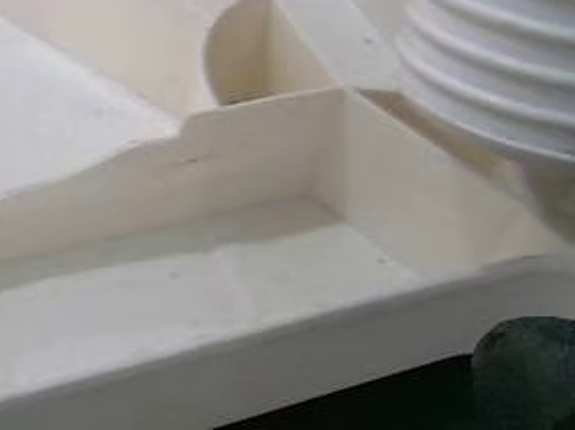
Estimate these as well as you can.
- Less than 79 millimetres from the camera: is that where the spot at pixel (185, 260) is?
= No
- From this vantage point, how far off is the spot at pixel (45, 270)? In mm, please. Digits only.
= 185
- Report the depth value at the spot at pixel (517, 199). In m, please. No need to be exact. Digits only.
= 0.18
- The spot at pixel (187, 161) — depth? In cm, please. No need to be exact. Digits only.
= 19
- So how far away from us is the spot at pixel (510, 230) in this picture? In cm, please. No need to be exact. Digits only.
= 18
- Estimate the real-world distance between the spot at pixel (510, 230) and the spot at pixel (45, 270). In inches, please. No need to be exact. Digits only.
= 4
